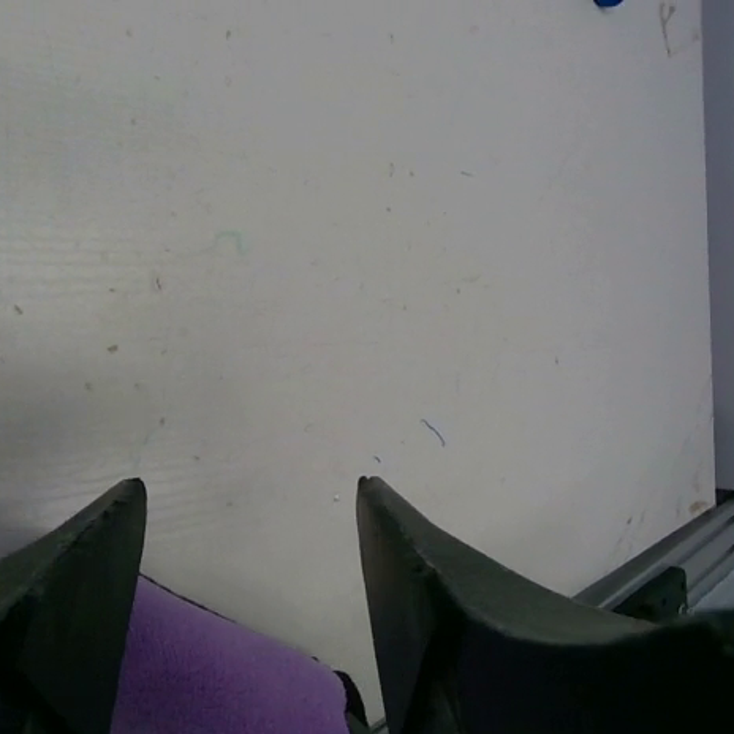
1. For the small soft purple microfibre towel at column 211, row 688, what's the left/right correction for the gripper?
1.5 cm to the left
